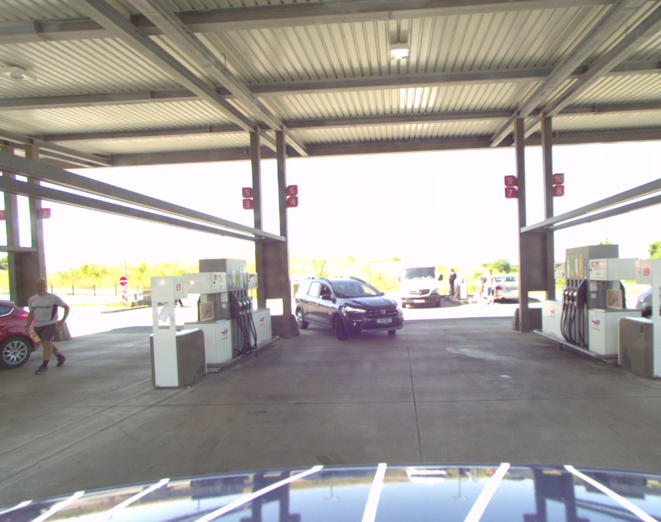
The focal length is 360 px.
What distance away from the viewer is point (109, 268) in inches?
2353

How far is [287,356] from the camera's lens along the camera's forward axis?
8.23 m

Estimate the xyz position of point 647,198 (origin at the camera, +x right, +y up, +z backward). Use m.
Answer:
(3.93, 0.79, -4.01)

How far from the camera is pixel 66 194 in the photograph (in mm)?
3763

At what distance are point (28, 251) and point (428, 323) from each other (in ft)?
39.1

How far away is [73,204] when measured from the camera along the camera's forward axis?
384cm

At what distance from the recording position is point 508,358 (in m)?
6.67

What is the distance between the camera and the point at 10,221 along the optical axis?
37.9ft

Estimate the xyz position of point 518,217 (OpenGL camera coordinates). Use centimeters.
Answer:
(485, 112, -876)

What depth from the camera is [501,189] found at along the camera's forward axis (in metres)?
8.93

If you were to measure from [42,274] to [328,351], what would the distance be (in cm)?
858

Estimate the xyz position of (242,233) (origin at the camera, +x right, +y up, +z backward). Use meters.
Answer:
(-1.64, 0.52, -7.43)

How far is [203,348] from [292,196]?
4.88 metres

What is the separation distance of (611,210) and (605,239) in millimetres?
35140

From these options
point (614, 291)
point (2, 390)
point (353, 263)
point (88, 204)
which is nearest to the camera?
point (88, 204)

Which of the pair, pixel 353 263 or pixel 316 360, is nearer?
pixel 316 360

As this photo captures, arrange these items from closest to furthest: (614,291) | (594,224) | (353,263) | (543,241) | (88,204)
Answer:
(88,204), (614,291), (594,224), (543,241), (353,263)

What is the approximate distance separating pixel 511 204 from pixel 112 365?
10.0m

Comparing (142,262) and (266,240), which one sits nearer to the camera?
(266,240)

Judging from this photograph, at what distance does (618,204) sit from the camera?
461 centimetres

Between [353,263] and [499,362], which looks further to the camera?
[353,263]

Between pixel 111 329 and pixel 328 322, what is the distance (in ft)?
32.8

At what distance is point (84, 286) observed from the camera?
176 feet
